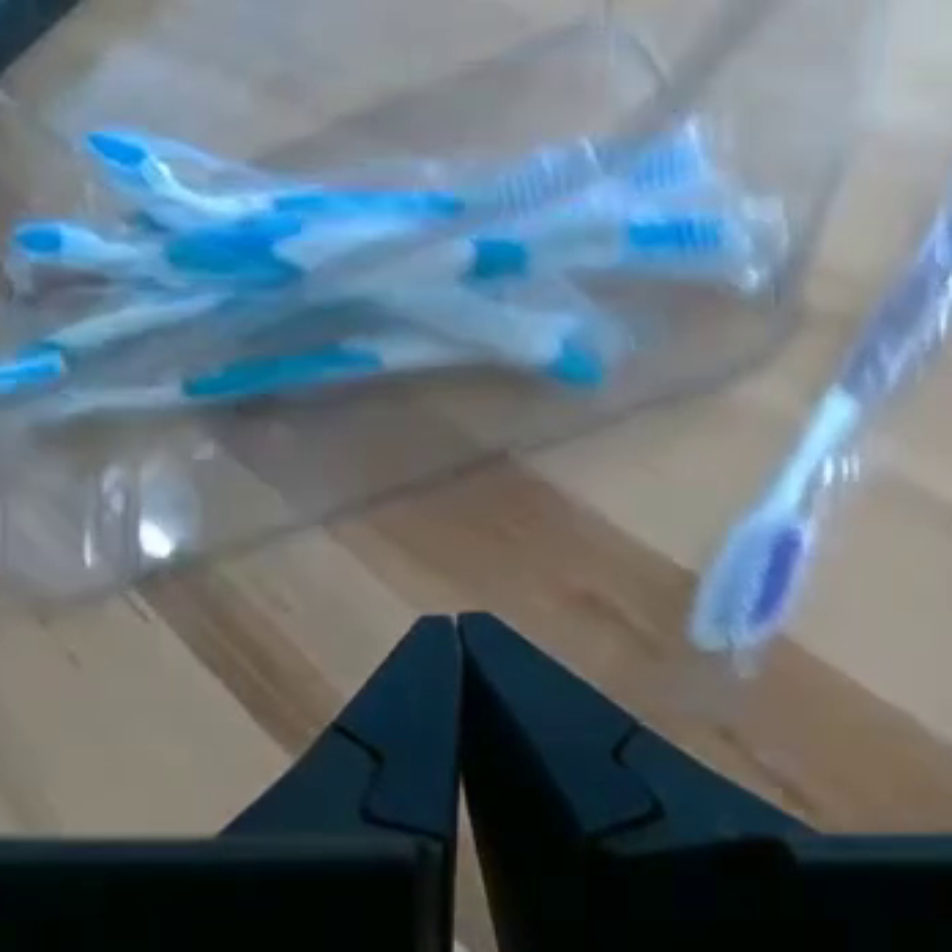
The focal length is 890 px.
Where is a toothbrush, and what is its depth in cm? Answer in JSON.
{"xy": [753, 578], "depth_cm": 18.4}
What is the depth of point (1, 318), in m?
0.306
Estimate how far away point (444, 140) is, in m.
0.278
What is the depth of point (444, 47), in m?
0.300
